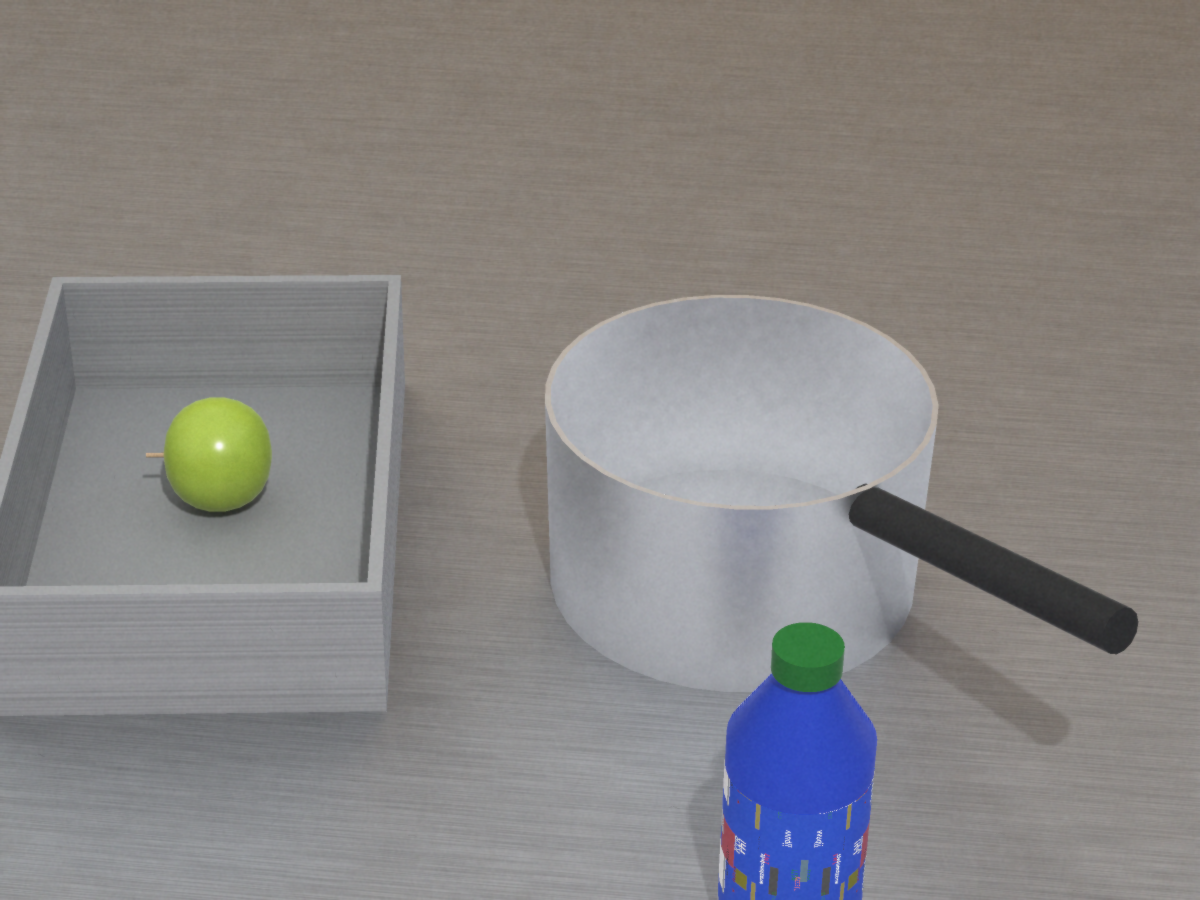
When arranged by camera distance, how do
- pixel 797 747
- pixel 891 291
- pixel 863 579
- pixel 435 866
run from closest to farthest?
1. pixel 797 747
2. pixel 435 866
3. pixel 863 579
4. pixel 891 291

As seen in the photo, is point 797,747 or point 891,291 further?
point 891,291

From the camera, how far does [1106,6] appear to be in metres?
1.964

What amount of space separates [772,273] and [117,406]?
0.425 m

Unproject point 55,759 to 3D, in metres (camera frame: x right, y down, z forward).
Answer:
(-0.263, 0.150, 1.225)

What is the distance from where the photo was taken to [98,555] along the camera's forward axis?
53.40 inches

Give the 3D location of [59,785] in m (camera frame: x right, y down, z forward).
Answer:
(-0.258, 0.160, 1.210)

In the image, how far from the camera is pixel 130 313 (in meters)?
1.464

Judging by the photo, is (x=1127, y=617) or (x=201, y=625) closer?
(x=1127, y=617)

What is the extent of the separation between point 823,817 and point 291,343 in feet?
1.788

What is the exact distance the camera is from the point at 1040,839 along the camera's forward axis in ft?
3.894

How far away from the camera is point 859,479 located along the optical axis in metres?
1.392

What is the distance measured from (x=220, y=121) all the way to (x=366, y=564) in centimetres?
54.1

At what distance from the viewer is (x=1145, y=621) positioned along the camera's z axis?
132.5 cm

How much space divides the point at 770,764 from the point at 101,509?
0.494 m

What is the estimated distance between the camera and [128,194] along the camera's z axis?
1.695 m

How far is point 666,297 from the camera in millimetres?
1592
